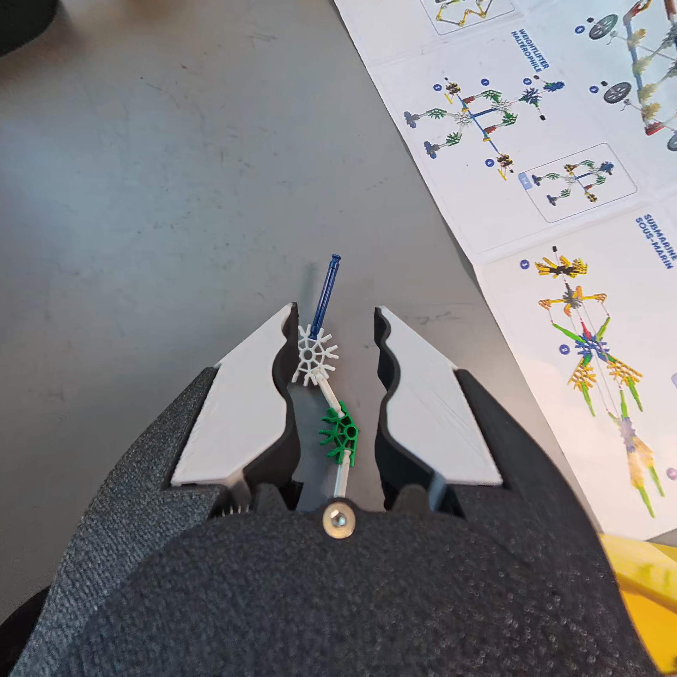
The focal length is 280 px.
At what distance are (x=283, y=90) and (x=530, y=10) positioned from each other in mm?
218

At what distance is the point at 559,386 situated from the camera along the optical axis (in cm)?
18.0

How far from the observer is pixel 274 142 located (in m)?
0.220

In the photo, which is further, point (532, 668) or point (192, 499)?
point (192, 499)

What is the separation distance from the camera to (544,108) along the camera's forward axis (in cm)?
22.1

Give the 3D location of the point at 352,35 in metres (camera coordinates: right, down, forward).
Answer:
(0.011, -0.254, 0.238)

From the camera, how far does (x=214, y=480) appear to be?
0.062 meters

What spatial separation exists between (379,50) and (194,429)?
31.6 cm

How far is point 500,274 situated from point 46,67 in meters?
0.401

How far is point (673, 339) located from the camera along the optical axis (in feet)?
0.601

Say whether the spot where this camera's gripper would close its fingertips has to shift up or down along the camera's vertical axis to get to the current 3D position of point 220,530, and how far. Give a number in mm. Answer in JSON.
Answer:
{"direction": "down", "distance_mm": 48}

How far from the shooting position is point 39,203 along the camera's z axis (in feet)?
0.697

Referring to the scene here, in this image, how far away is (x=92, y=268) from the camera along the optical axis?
202 millimetres

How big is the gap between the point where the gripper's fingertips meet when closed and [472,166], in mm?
164

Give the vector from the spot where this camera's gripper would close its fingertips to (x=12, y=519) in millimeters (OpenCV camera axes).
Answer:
(-195, 123, 18)

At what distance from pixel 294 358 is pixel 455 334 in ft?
0.395

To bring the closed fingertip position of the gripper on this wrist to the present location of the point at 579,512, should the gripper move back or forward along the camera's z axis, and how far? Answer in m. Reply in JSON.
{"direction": "back", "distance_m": 0.095}

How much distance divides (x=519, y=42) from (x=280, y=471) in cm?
35.9

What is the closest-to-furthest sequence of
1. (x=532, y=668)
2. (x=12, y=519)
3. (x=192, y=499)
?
(x=532, y=668)
(x=192, y=499)
(x=12, y=519)

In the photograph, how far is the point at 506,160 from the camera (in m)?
0.213

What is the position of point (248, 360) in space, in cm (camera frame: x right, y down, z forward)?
(-3.1, 0.8, 9.7)

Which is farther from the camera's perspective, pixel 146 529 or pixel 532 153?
pixel 532 153

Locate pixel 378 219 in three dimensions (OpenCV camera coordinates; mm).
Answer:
(29, -87, 206)

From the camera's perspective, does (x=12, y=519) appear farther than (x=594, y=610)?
Yes

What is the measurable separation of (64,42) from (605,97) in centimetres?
44.4

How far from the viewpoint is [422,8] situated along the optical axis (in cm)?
24.1

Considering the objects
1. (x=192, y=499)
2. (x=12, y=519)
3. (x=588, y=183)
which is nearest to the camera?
(x=192, y=499)
